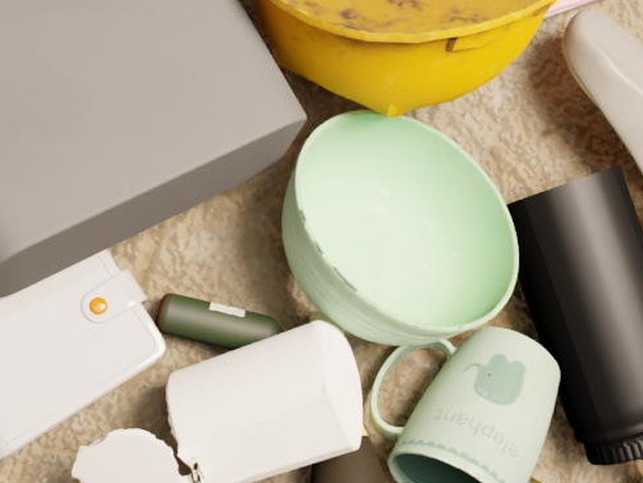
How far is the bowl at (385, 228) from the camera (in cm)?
72.2
